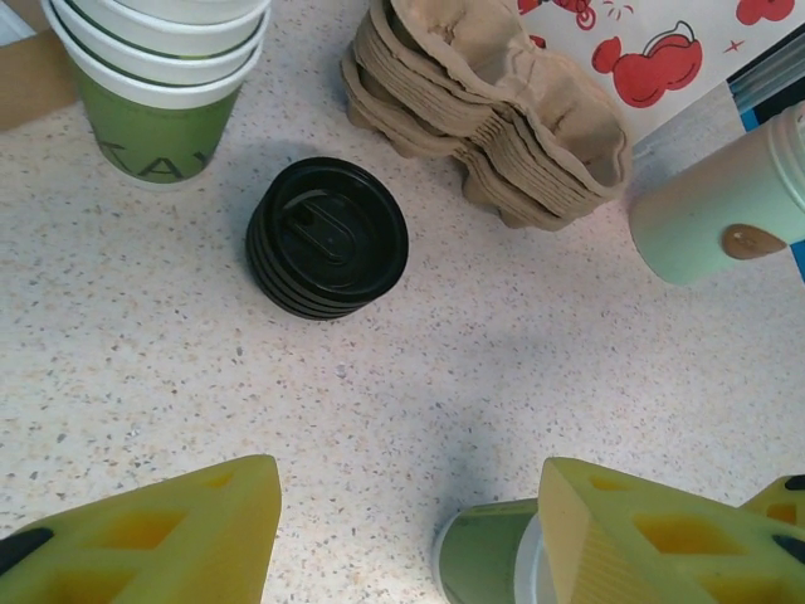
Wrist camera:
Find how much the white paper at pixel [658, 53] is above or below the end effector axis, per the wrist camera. Up 73 millimetres
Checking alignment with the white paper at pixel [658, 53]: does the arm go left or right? Right
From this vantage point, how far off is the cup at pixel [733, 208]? 412 millimetres
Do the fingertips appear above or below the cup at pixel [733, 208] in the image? Below
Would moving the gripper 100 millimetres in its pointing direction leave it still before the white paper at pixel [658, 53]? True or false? True
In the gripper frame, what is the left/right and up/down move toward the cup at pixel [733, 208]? Right 274 millimetres / down 44 millimetres
